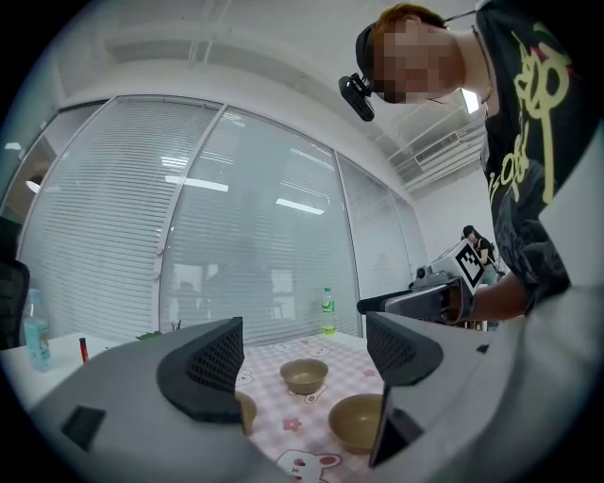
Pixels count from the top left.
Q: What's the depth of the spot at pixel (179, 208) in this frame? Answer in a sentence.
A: Its depth is about 0.518 m.
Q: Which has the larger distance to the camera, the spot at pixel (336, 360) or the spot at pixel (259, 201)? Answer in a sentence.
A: It would be the spot at pixel (259, 201).
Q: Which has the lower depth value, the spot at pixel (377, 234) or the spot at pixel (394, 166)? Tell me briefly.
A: The spot at pixel (377, 234), by the look of it.
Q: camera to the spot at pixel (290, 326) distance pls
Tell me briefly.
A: 0.645 m or so.
